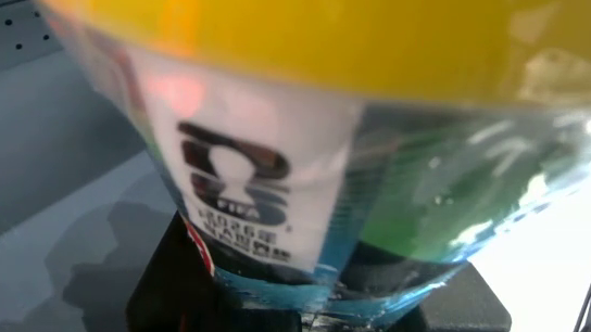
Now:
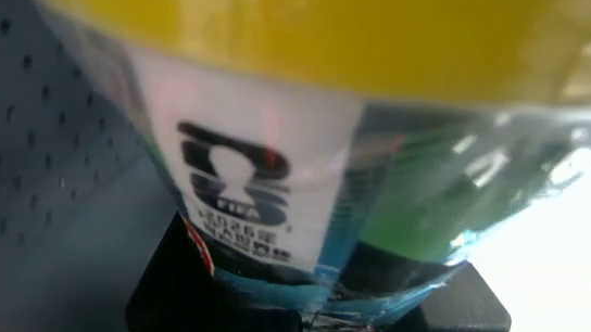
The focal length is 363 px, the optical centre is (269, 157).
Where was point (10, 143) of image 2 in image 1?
out of view
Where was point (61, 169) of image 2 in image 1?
out of view
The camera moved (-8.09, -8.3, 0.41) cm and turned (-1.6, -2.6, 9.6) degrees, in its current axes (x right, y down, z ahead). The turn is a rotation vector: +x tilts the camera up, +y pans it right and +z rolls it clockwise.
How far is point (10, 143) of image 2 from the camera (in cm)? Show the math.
In image 1: out of view, so can't triangulate
Estimated depth ≈ 24.1 cm
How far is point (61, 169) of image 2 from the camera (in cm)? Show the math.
In image 1: out of view, so can't triangulate
Estimated depth ≈ 28.1 cm
